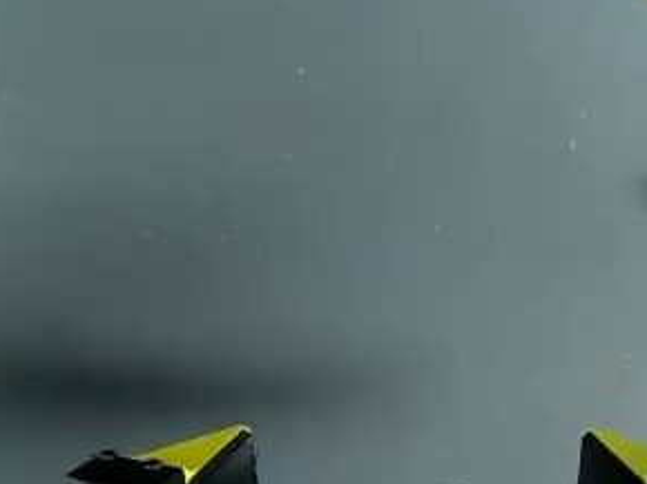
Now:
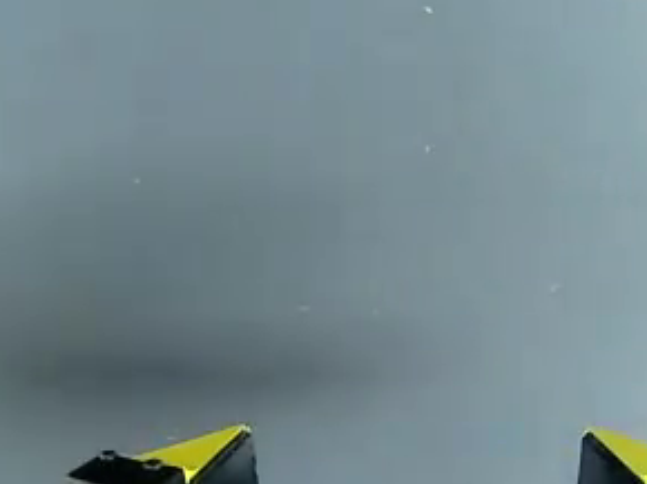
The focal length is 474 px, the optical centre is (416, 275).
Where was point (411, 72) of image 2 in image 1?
[298, 1]
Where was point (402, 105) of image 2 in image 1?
[283, 31]
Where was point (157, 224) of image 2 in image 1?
[19, 141]
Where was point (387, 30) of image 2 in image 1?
out of view
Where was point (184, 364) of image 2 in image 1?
[24, 289]
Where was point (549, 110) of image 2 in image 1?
[448, 48]
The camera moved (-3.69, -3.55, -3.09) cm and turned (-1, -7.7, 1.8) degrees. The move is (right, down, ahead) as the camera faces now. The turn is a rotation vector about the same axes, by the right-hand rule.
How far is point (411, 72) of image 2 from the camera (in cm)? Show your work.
Same point in image 1: (298, 1)
Lens distortion: too large to triangulate
Depth ≈ 26.1 cm
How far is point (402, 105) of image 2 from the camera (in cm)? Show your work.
Same point in image 1: (283, 31)
Lens distortion: too large to triangulate
Depth ≈ 25.7 cm
